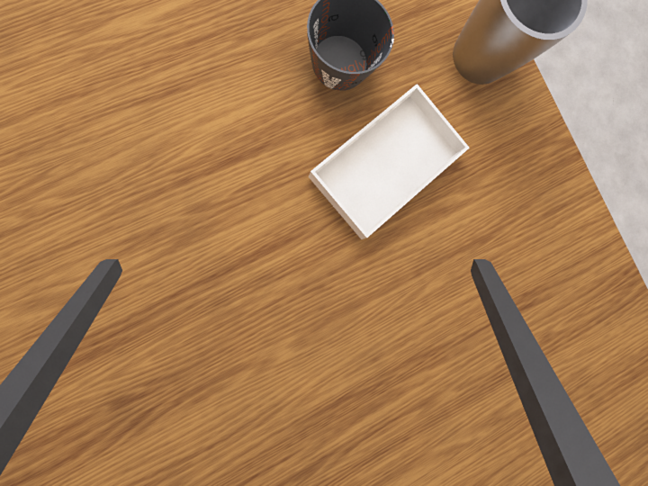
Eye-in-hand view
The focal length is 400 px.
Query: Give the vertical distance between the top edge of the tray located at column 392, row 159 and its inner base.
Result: 1.7 cm.
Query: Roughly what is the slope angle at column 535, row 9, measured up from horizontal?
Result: 85°.
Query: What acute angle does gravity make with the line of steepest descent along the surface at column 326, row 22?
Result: 11°.
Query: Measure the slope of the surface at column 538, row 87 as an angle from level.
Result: 0°.
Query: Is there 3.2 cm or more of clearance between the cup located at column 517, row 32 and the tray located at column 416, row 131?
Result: Yes.
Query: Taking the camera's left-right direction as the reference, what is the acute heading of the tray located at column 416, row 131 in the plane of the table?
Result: 41°.
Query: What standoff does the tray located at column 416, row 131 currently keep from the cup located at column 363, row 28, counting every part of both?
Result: 3.0 cm.
